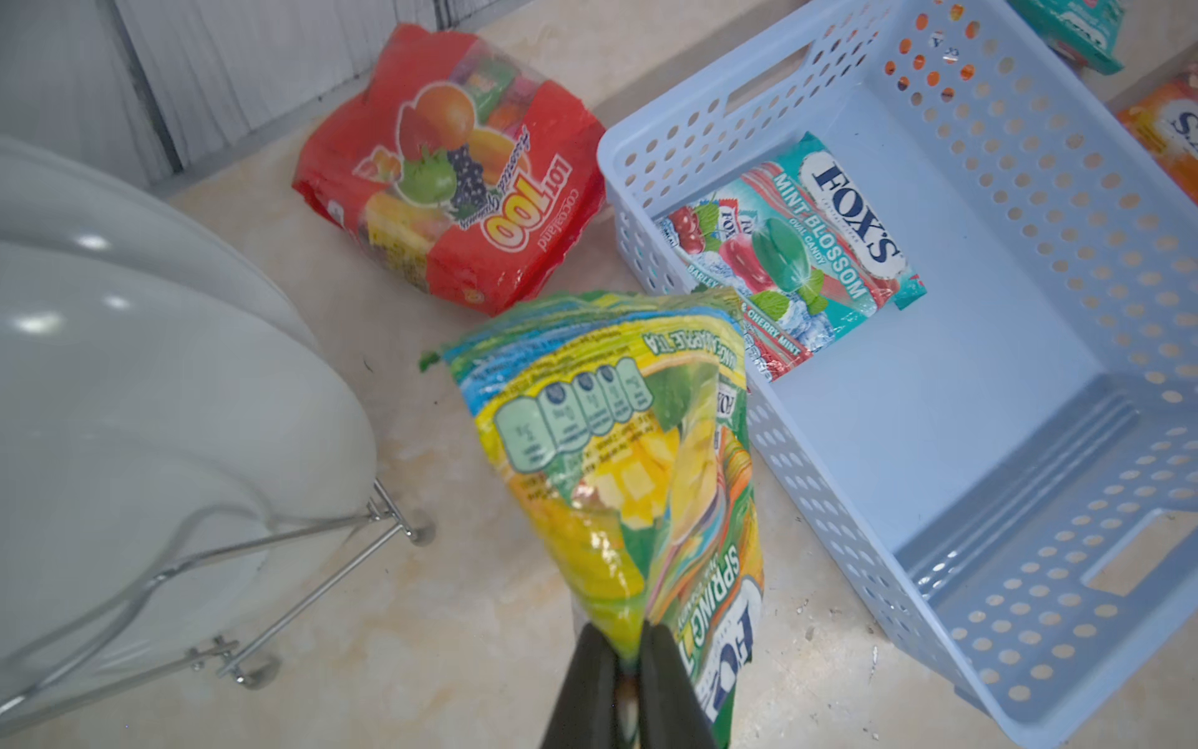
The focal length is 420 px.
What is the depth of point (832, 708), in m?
0.25
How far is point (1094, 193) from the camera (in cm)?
24.1
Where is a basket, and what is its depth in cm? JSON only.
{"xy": [979, 445], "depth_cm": 26.9}
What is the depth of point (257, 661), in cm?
24.0
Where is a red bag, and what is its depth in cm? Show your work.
Location: (451, 167)
Edge pixels: (363, 92), (568, 249)
Apparent span = sqrt((568 - 363)^2 + (249 - 92)^2) = 258 px
True span: about 14.8 cm
Distance = focal length * true span / apparent span = 420 * 14.8 / 258 = 24.1 cm
